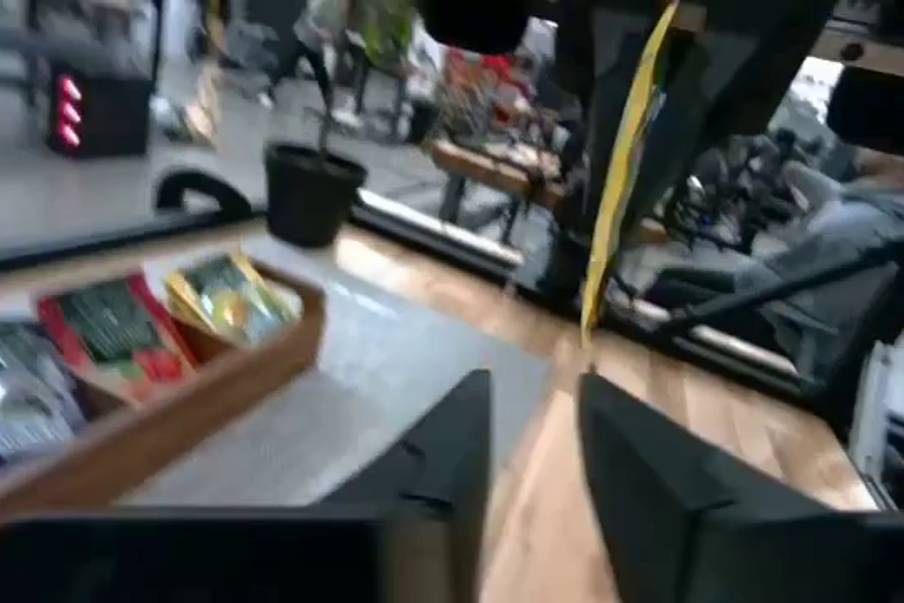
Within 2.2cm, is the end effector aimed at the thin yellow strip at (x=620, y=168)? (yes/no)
no

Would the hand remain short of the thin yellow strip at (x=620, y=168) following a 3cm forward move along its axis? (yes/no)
yes

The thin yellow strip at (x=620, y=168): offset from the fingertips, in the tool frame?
2.0cm to the right, then 4.2cm up, then 4.0cm forward

